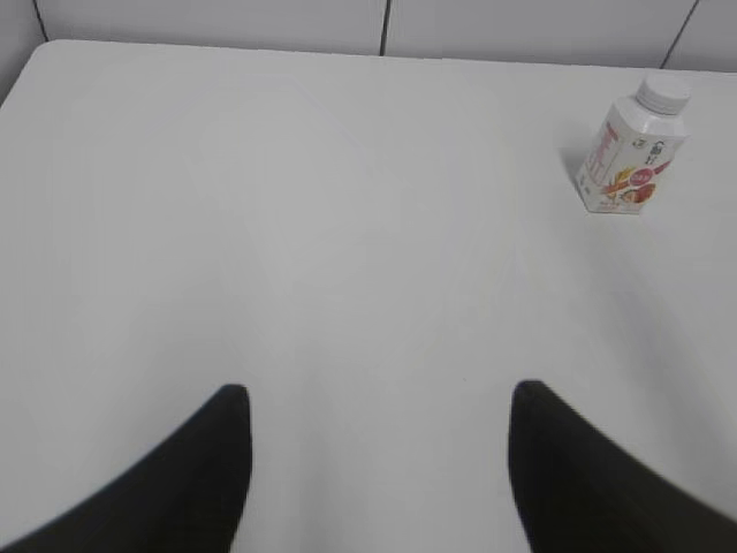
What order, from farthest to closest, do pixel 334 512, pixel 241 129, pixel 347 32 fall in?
pixel 347 32
pixel 241 129
pixel 334 512

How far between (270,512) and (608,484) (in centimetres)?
28.9

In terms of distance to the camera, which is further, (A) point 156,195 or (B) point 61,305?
(A) point 156,195

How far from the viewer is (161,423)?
14.07 inches

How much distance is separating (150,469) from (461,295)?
0.386 meters

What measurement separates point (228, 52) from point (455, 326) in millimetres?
439

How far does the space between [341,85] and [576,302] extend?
14.01 inches

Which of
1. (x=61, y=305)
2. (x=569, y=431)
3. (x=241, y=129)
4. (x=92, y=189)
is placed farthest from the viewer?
(x=241, y=129)

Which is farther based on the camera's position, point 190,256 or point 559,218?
point 559,218

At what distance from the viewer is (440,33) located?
697mm

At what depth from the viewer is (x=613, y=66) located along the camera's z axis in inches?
29.97

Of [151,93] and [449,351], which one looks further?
[151,93]

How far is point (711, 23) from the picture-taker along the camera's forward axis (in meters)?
0.731

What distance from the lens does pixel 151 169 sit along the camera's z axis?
1.691 ft

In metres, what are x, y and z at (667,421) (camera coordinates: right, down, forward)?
(0.208, 0.114, 0.398)

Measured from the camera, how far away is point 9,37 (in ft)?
1.969

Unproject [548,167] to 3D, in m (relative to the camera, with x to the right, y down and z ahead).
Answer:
(0.185, -0.093, 0.584)

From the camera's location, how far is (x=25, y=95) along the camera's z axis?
22.43 inches

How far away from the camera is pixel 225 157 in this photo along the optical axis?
1.765 feet

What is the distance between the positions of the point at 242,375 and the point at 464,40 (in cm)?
51.8

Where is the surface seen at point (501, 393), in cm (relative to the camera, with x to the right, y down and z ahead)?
(9.3, 9.5, 39.9)

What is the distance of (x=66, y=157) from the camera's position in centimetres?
51.4

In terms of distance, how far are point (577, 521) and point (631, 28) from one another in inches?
30.70
